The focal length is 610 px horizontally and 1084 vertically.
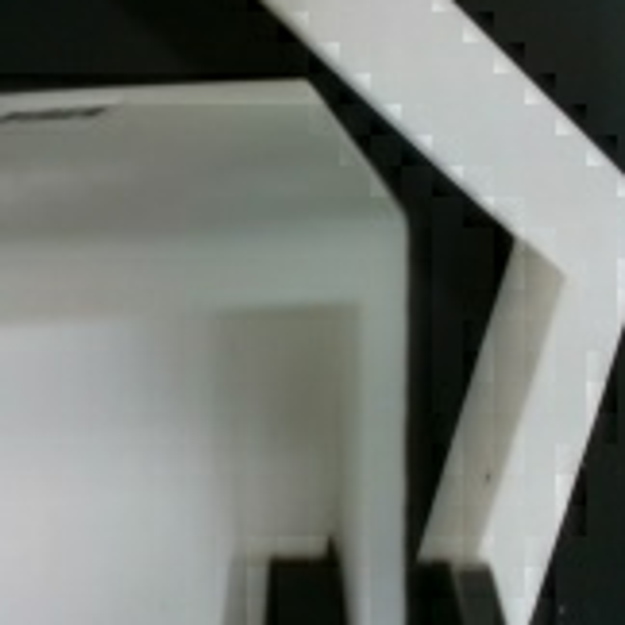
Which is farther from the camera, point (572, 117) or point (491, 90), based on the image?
point (572, 117)

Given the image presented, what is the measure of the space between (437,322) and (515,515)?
0.132 ft

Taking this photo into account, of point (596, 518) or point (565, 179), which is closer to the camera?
point (565, 179)

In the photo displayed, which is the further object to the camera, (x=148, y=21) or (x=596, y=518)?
(x=596, y=518)

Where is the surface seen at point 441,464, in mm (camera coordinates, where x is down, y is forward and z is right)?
(28, 199, 42)

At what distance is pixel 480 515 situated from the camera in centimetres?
17.5

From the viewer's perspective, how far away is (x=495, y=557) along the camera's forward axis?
17.3 cm

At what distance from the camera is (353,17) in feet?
0.484

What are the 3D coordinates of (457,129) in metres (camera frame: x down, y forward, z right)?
(-0.026, 0.155, 0.037)

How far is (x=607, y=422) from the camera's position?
0.678ft

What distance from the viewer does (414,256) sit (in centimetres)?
18.8

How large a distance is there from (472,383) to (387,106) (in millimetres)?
69

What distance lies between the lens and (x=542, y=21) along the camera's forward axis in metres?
0.184

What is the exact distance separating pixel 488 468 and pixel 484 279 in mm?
35

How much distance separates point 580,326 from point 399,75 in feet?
0.212

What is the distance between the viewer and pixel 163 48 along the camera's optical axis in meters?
0.170

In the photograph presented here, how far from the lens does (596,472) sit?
209 mm

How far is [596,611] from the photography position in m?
0.216

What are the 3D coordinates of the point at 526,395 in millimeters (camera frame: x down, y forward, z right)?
(13, 168, 59)

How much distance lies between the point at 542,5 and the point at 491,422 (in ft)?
0.237
